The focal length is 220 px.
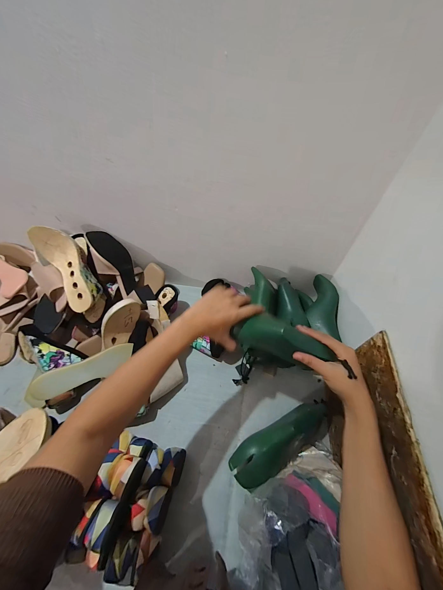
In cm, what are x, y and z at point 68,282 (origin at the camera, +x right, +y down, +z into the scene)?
(-35.6, -2.9, 51.5)

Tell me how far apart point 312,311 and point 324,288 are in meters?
0.072

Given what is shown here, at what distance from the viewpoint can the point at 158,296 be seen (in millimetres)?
641

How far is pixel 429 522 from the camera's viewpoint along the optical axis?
0.819 ft

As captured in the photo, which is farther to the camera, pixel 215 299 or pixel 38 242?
pixel 38 242

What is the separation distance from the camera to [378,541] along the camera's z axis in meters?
0.252

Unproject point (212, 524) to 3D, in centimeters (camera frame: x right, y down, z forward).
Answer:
(-1.7, 43.6, 42.0)

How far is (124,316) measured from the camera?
55.3cm

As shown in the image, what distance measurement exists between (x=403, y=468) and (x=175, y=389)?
0.446 meters

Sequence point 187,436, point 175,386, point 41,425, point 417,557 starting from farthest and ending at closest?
1. point 175,386
2. point 187,436
3. point 41,425
4. point 417,557

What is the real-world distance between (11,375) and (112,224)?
480mm

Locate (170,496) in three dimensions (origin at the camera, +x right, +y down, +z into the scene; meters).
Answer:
(-0.102, 0.404, 0.443)

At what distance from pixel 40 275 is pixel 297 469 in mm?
738

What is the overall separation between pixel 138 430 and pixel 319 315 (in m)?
0.504

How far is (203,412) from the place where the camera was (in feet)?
1.746

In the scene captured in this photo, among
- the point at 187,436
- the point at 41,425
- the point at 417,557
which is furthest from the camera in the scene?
the point at 187,436

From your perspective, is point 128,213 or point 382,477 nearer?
point 382,477

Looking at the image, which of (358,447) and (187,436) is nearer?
(358,447)

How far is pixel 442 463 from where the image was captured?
9.99 inches

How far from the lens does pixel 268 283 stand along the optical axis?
0.574m

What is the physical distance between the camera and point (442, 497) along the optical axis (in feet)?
0.820

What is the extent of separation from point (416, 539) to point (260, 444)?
9.73 inches

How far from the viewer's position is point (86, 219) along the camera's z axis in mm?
593
